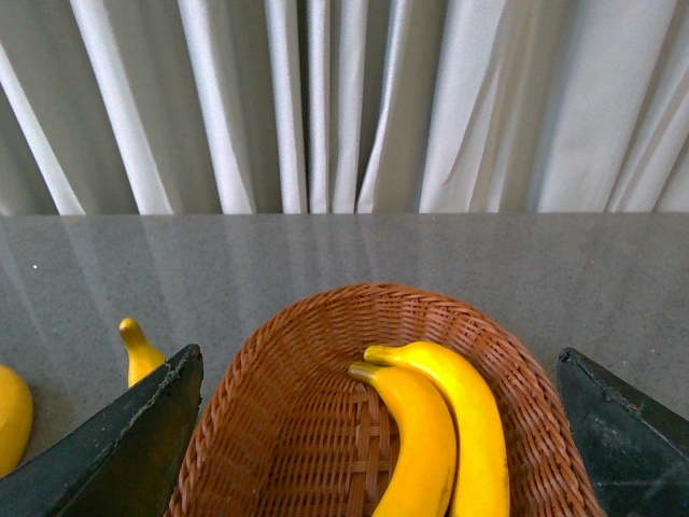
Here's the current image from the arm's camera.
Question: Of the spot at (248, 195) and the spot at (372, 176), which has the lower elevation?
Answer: The spot at (248, 195)

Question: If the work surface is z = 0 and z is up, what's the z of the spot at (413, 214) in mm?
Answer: Approximately 0 millimeters

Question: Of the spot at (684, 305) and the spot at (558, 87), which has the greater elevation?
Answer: The spot at (558, 87)

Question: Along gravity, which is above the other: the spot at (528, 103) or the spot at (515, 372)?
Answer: The spot at (528, 103)

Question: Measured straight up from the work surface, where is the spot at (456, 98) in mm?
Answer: Approximately 181 millimeters

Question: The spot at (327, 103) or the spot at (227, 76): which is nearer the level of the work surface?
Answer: The spot at (327, 103)

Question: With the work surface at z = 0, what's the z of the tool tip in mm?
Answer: Approximately 235 millimeters

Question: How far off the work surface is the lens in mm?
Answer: Approximately 309 millimeters

